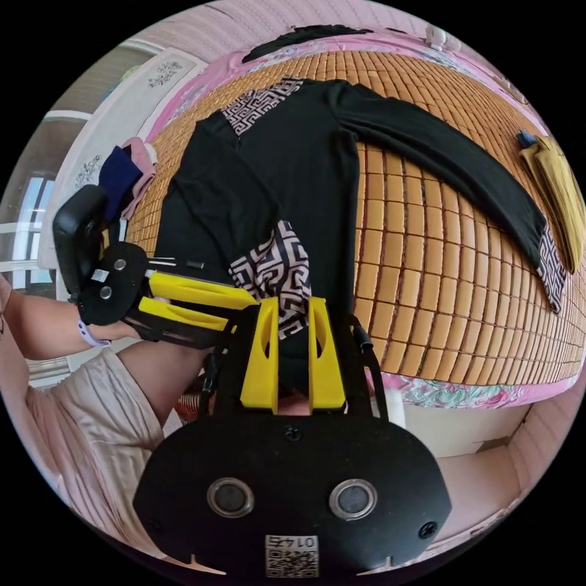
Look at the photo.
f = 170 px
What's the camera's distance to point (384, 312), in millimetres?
162 mm
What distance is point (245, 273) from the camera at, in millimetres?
211 mm
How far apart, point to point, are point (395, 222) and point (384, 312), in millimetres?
97 mm
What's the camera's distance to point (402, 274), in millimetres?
154 mm
